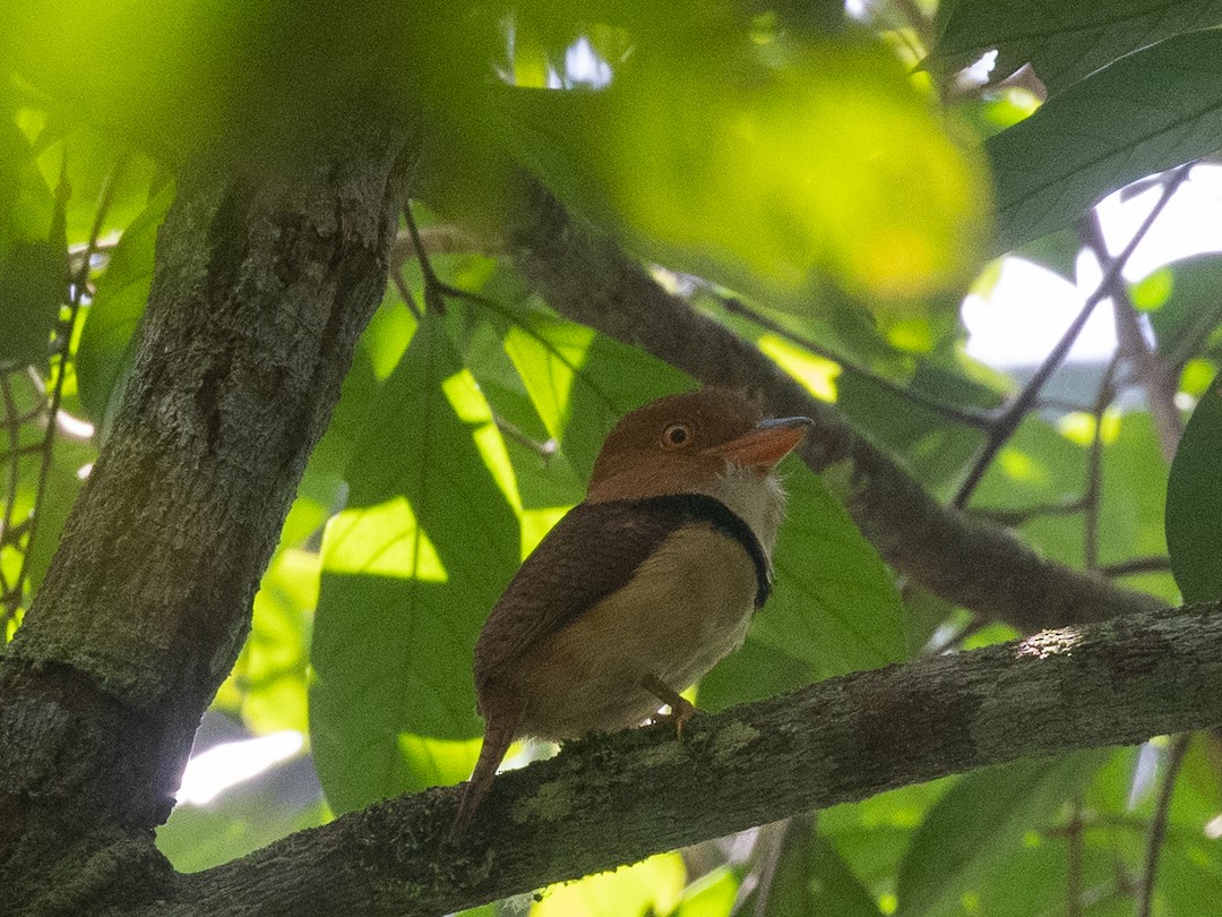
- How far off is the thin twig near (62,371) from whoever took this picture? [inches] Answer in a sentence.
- Measured from the camera, the thin twig near (62,371) is 26.4 in away.
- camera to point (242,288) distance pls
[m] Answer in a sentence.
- The depth of point (242,288) is 0.606 m.
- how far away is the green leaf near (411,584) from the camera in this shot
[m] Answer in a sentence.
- The estimated depth of the green leaf near (411,584) from the camera is 0.732 m.
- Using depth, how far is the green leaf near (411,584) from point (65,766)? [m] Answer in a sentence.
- In the real scene, the green leaf near (411,584) and point (65,766) are separated by 0.197 m, point to point.
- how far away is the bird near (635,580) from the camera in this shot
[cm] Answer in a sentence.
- From the lens, the bird near (635,580) is about 67.1 cm away.
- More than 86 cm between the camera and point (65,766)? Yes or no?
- No
